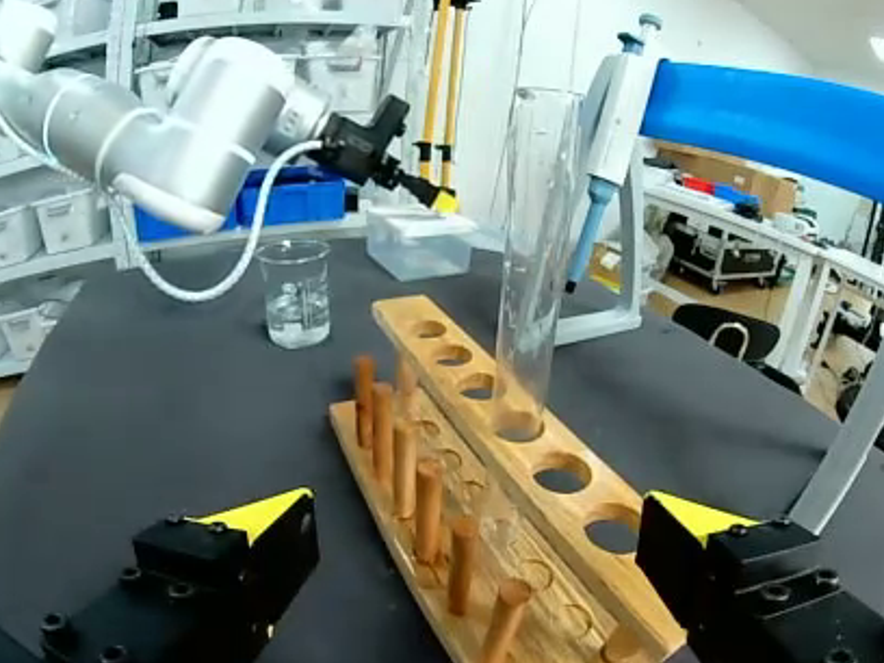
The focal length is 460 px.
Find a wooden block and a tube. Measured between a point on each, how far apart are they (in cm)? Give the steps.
Wooden block: at (605, 486), depth ≈ 15.0 cm
Tube: at (547, 183), depth ≈ 13.4 cm
Difference across the image ≈ 10.2 cm
Depth difference = 15.0 − 13.4 = 1.6 cm
Distance = √(difference across the image² + depth difference²) = √(10.2² + 1.6²) = 10.3 cm
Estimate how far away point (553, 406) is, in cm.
34.0
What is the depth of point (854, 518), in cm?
22.6
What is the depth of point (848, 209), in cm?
406.8
